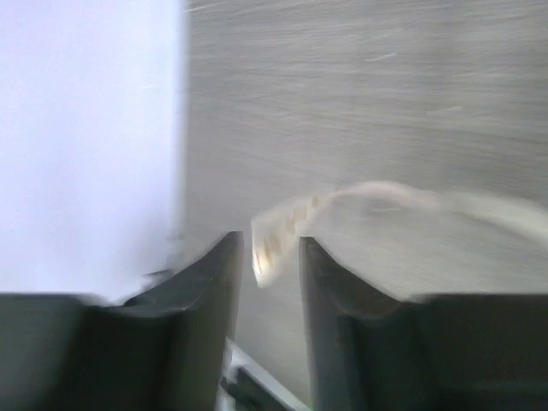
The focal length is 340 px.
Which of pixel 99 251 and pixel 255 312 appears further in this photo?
pixel 99 251

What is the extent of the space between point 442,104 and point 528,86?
0.136 feet

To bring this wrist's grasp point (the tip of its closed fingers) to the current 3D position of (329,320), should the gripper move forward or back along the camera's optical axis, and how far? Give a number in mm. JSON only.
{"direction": "back", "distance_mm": 67}

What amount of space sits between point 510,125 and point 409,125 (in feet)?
0.177

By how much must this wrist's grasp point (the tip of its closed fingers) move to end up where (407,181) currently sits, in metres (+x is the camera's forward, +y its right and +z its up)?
(0.069, 0.089, 0.034)

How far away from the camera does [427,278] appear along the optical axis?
0.721 ft

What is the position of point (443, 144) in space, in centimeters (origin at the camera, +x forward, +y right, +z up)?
(20.0, 10.1, 3.7)

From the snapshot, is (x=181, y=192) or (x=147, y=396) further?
(x=181, y=192)

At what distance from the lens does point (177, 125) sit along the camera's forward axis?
39.2 cm

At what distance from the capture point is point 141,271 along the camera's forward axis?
505 millimetres

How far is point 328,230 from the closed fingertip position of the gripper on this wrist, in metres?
0.127

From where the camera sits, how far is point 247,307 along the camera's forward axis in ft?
1.161

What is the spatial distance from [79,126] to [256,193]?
232 millimetres

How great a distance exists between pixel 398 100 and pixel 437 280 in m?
0.119

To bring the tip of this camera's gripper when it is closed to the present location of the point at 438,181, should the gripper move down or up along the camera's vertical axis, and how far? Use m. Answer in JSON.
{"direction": "up", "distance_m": 0.033}

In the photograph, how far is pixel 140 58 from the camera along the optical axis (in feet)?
1.322

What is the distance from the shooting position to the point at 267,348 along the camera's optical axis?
1.124ft

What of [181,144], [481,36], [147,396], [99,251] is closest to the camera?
[147,396]

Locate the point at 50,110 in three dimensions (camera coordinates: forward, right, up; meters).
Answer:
(0.358, -0.243, 0.102)

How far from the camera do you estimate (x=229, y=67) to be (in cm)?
31.5

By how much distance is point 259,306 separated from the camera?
0.342 m

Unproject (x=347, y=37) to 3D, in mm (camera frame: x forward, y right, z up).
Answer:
(231, 50, 116)

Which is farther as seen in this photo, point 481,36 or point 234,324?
point 234,324

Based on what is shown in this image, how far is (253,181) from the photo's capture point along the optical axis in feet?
1.040

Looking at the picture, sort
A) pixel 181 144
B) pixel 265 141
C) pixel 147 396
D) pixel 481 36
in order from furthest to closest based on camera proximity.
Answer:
pixel 181 144, pixel 265 141, pixel 481 36, pixel 147 396

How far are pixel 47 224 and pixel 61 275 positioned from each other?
73 mm
